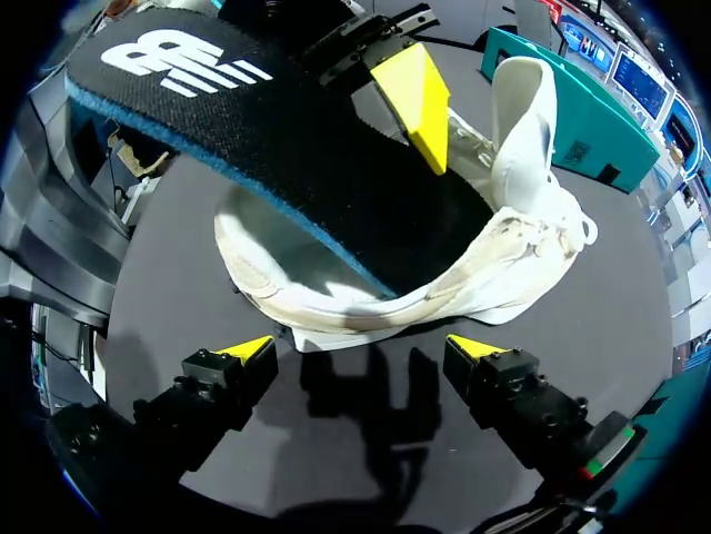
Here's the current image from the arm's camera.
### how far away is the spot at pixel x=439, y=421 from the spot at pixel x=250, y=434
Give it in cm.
14.9 cm

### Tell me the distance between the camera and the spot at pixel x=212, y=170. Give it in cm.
26.0 cm

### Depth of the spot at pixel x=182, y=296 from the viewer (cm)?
18.6 cm

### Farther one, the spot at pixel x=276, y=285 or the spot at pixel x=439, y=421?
The spot at pixel x=439, y=421

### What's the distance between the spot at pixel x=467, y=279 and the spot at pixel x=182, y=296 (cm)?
24.5 cm

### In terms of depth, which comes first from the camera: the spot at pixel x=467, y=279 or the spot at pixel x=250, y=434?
The spot at pixel x=467, y=279

